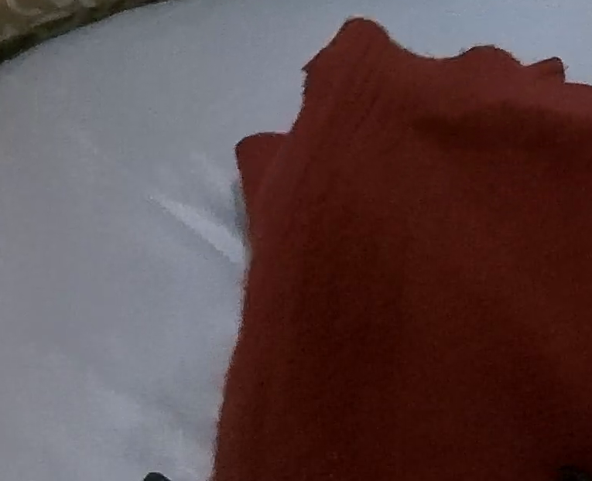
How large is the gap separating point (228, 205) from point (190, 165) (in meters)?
0.047

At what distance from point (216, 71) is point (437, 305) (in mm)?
264

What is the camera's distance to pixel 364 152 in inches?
6.16

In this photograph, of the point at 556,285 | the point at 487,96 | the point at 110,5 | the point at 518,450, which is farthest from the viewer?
the point at 110,5

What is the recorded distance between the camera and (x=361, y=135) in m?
0.161

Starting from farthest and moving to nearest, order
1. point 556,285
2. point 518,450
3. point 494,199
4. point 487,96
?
point 487,96 > point 494,199 > point 556,285 > point 518,450

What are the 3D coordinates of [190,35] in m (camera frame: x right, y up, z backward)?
(-0.101, 0.194, -0.411)

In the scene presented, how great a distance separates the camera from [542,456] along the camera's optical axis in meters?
0.095

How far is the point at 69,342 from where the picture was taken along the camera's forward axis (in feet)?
0.566

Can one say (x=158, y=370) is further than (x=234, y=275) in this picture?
No

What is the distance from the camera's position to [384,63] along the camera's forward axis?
0.626 ft

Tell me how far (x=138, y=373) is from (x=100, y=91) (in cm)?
29.0

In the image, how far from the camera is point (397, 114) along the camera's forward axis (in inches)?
6.75

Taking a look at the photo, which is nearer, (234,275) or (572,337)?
(572,337)

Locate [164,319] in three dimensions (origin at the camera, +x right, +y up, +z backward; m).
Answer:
(-0.049, -0.027, -0.170)

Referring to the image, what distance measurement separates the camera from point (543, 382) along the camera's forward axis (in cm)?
10.6

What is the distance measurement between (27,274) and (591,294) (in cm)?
23.8

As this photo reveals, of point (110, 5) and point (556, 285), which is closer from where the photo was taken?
point (556, 285)

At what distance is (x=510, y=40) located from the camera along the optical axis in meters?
0.296

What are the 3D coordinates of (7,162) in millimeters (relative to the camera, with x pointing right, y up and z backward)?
(-224, 70, -320)

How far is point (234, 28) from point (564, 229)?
349mm

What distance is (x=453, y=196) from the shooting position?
0.485 ft

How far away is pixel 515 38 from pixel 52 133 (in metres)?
0.344
